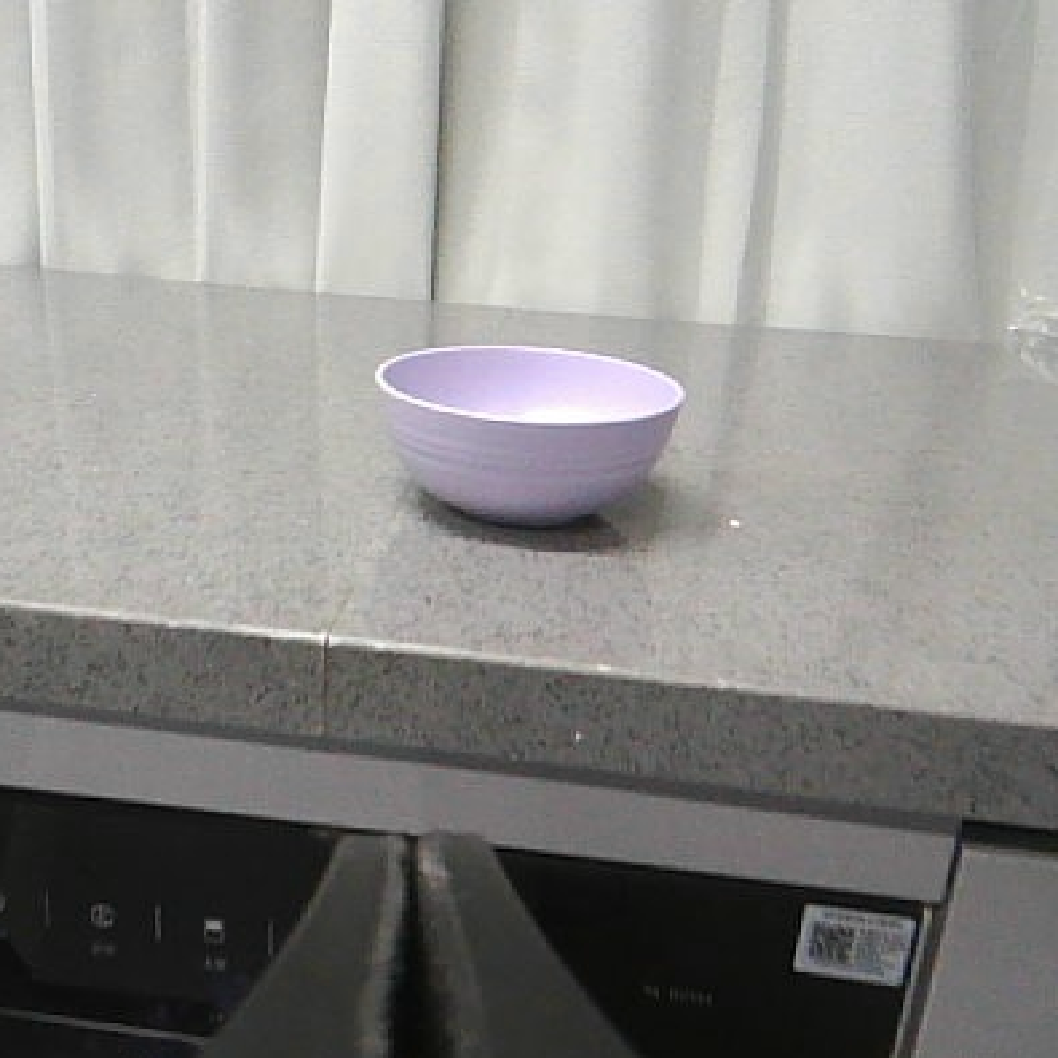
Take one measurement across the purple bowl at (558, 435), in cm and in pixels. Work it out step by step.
Real span ≈ 11.5 cm
Endpoints: (392, 435), (668, 435)
Apparent span = 668 − 392 = 276 px
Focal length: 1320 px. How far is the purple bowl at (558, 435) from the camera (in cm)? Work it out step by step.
Distance = focal length × real span ÷ apparent span = 1320 × 11.5 ÷ 276 = 55.0 cm
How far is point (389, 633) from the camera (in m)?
0.47
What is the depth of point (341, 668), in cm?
46.9
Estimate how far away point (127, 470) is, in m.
0.63
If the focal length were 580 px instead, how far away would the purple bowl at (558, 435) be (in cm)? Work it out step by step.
Distance = focal length × real span ÷ apparent span = 580 × 11.5 ÷ 276 = 24.2 cm
